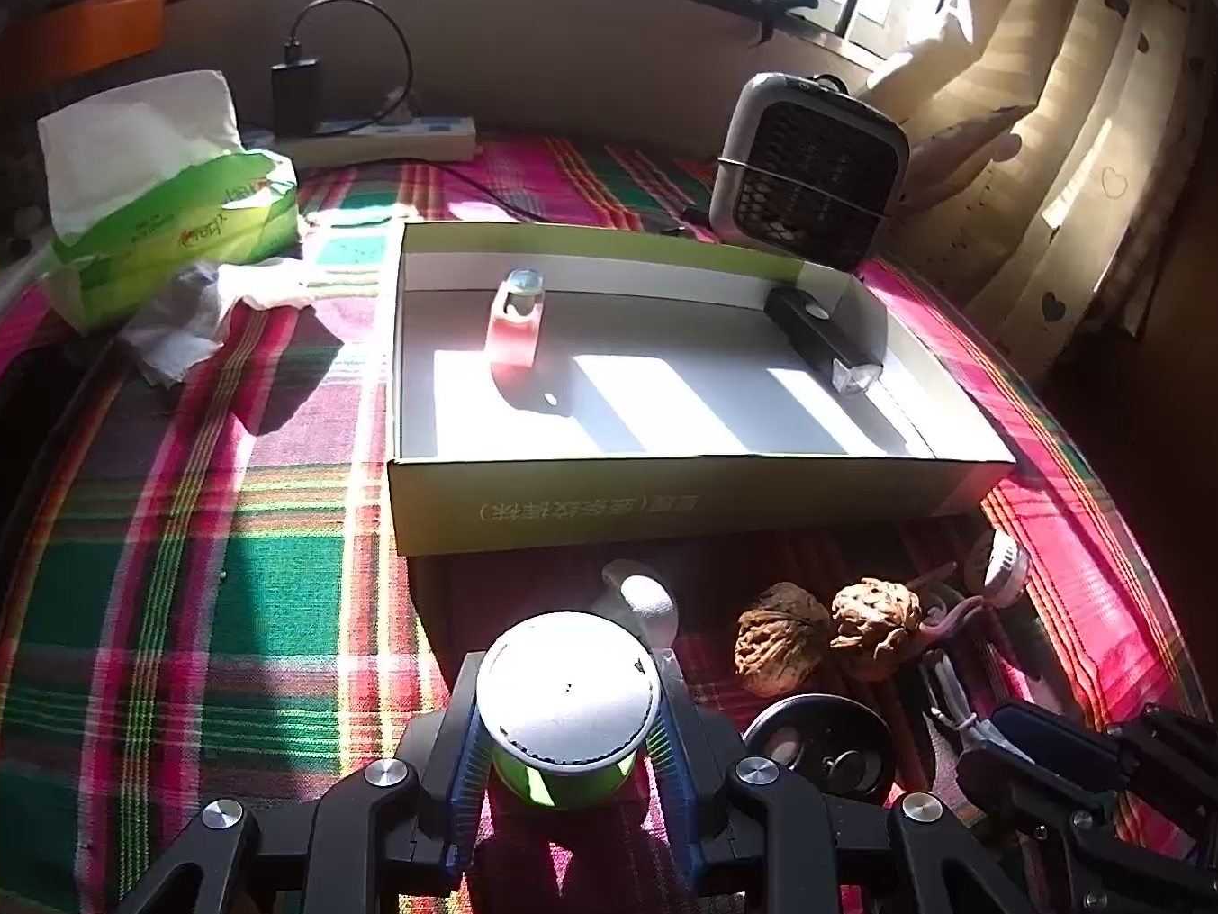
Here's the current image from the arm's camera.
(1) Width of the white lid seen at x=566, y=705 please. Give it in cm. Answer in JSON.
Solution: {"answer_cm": 3.4}
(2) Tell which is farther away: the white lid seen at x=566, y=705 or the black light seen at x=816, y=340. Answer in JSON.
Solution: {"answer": "black light"}
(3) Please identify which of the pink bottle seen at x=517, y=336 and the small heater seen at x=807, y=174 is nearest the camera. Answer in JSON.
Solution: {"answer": "pink bottle"}
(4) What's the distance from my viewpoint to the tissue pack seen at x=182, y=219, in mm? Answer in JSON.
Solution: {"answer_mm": 194}
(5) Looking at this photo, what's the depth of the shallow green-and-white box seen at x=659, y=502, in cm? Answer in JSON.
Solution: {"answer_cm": 14.8}
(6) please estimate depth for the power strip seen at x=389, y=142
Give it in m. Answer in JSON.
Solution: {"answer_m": 0.344}
